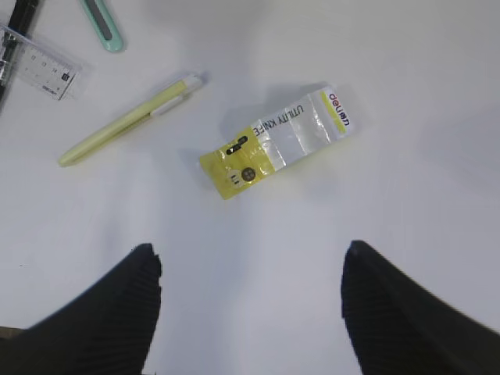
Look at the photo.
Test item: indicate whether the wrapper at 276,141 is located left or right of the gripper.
Right, that's it.
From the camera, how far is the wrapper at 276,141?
The wrapper at 276,141 sits about 27.6 cm away.
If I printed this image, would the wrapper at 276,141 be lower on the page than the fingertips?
No.
